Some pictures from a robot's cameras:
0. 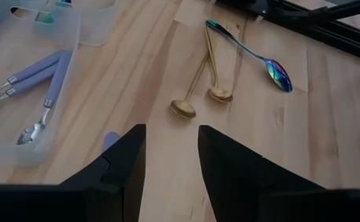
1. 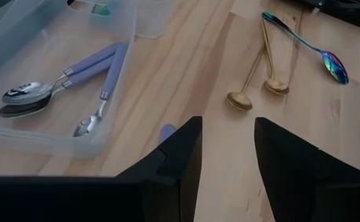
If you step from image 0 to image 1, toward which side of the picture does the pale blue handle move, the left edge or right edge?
Right edge.
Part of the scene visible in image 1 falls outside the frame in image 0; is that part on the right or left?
Left.
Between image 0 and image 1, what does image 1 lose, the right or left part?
Right.
